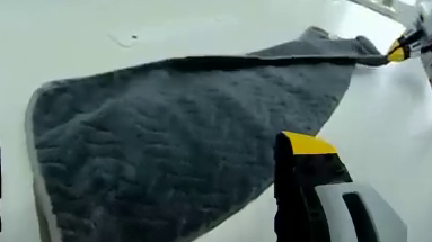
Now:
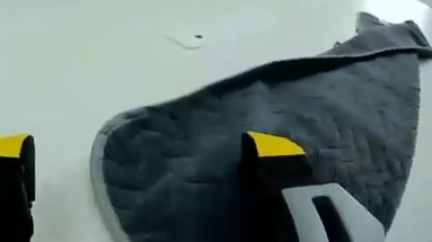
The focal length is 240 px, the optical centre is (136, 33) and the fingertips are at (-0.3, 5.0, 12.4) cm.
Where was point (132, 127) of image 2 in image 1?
[57, 91]
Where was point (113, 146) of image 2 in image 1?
[42, 101]
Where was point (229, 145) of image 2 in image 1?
[118, 109]
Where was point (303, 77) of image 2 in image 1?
[205, 71]
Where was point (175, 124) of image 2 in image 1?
[84, 93]
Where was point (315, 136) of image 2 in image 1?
[189, 115]
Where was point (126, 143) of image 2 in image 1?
[51, 100]
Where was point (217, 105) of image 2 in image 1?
[120, 83]
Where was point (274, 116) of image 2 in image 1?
[159, 95]
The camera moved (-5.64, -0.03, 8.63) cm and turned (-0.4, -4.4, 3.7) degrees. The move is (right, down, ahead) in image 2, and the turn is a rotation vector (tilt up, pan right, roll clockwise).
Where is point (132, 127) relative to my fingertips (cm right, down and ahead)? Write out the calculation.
Match in image 1: (57, 91)
Lens distortion: too large to triangulate
Depth ~ 14.9 cm
Right of the camera ~ -0.3 cm
Down from the camera ~ 6.2 cm
From the fingertips = (right, down, depth) - fingertips = (-0.3, 6.2, 14.9) - (-0.3, 5.0, 12.4) = (0.0, 1.2, 2.5) cm
Would the fingertips close on that exact spot? no
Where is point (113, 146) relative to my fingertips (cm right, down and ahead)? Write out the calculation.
Match in image 1: (42, 101)
Lens distortion: too large to triangulate
Depth ~ 13.9 cm
Right of the camera ~ -1.5 cm
Down from the camera ~ 7.2 cm
From the fingertips = (right, down, depth) - fingertips = (-1.5, 7.2, 13.9) - (-0.3, 5.0, 12.4) = (-1.2, 2.2, 1.5) cm
Would the fingertips close on that exact spot? no
